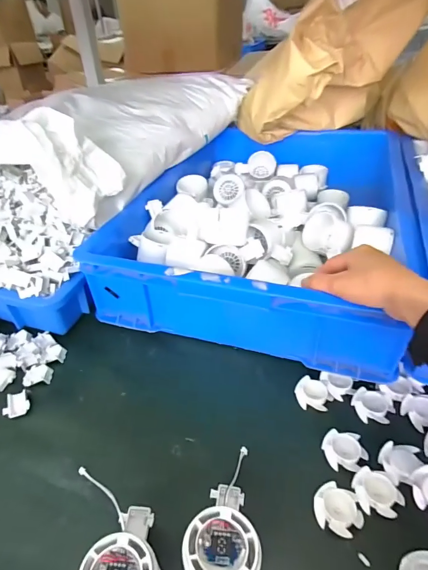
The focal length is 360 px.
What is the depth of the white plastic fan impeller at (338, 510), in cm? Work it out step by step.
Edge pixels: (334, 482), (334, 533)
Real size ≈ 4.6 cm
Size in the image = 533 - 482 = 51 px
Distance = focal length * real size / size in the image = 360 * 4.6 / 51 = 32.5 cm
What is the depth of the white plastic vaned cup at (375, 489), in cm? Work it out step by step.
Edge pixels: (359, 469), (394, 518)
Real size ≈ 5.5 cm
Size in the image = sqrt((394 - 359)^2 + (518 - 469)^2) = 60 px
Distance = focal length * real size / size in the image = 360 * 5.5 / 60 = 33.0 cm
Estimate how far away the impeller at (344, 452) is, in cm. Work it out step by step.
Edge pixels: (322, 450), (366, 450)
Real size ≈ 4.4 cm
Size in the image = 366 - 322 = 44 px
Distance = focal length * real size / size in the image = 360 * 4.4 / 44 = 36.0 cm
